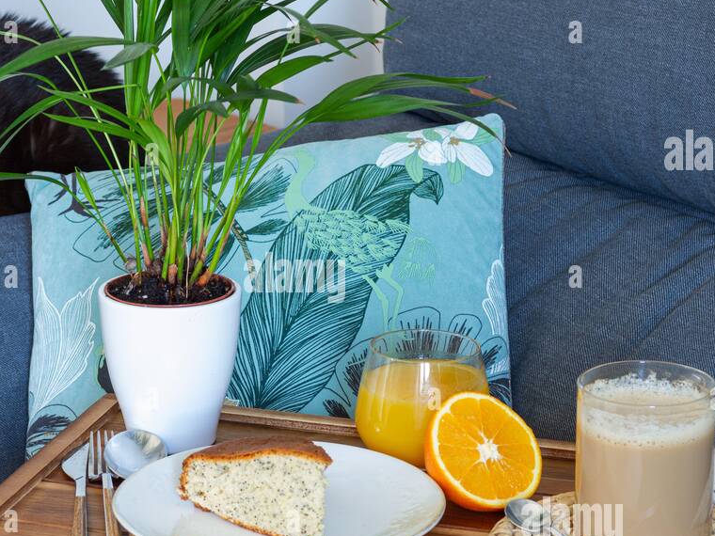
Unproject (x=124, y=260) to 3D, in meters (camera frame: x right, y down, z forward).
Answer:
(-0.22, -0.01, 1.11)

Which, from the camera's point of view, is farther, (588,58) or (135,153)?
(588,58)

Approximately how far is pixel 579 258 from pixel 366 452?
502mm

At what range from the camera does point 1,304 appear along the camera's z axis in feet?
4.24

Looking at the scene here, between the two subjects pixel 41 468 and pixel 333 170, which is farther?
pixel 333 170

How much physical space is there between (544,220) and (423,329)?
394 mm

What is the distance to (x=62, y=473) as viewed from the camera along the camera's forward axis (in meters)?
1.03

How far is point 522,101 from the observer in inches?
58.0

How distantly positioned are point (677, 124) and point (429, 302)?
328mm

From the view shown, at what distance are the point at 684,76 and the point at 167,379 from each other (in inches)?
25.4

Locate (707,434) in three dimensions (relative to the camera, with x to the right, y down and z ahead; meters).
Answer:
(0.25, 0.12, 0.86)

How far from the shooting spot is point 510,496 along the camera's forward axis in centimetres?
97

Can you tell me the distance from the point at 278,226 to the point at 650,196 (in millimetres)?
455

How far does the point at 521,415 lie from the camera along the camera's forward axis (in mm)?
1349

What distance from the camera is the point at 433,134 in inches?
53.3

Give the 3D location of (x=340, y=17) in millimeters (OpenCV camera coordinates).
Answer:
(-33, -468, 2211)

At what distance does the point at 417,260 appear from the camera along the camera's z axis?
1.30 meters

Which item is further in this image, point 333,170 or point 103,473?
point 333,170

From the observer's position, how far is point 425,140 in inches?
53.2

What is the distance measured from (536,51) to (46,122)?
65cm

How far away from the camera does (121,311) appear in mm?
998
